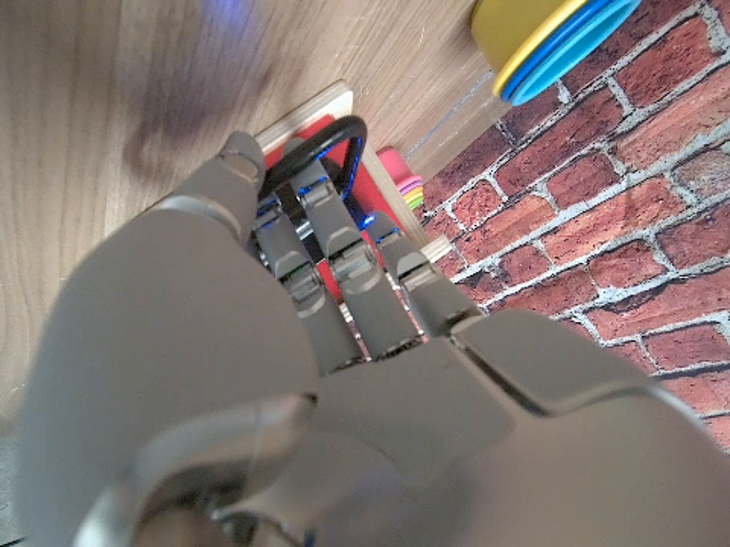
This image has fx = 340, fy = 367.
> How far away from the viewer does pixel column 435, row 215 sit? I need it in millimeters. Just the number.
756
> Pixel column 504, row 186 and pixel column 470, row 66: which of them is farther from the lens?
pixel column 504, row 186
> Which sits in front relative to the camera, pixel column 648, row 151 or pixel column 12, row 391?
pixel column 12, row 391
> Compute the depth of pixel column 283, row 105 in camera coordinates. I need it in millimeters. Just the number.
181
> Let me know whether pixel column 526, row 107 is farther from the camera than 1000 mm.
No
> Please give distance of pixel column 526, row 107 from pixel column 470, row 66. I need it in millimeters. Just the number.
346
